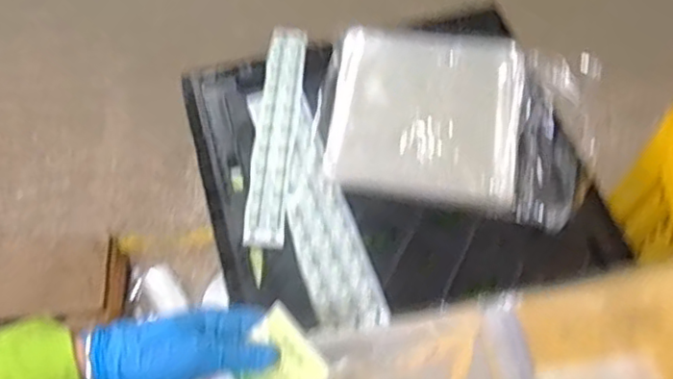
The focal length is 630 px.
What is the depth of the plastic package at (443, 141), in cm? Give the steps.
Opposite edges: (333, 96), (592, 148)
Physical size ~ 28.8 cm
Size in pixels = sqrt((592 - 333)**2 + (148 - 96)**2) = 264 px
Depth = focal length * physical size / size in pixels = 630 * 28.8 / 264 = 68.7 cm
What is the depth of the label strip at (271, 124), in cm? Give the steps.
Opposite edges: (289, 28), (261, 248)
Physical size ~ 24.4 cm
Size in pixels = sqrt((289 - 261)**2 + (248 - 28)**2) = 222 px
Depth = focal length * physical size / size in pixels = 630 * 24.4 / 222 = 69.2 cm
